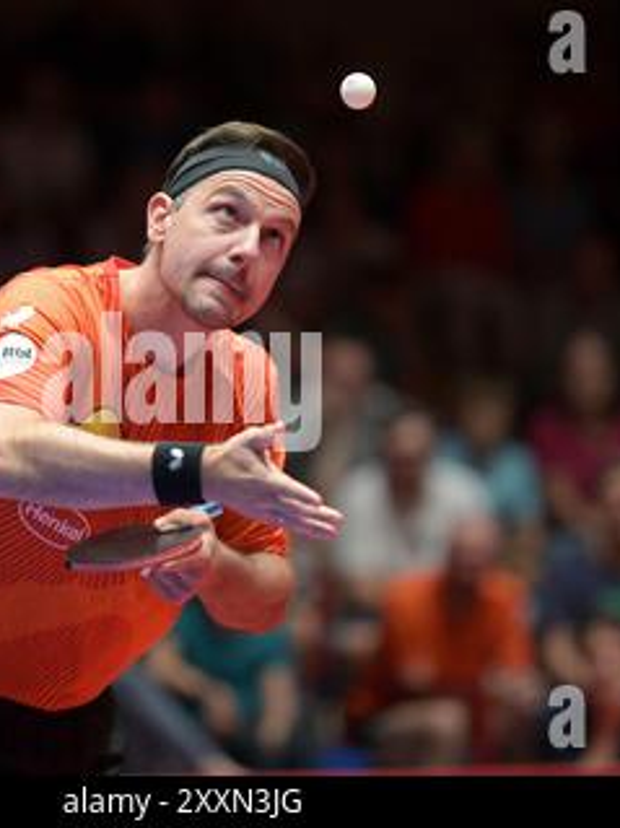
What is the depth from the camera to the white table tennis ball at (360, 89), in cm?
564.1
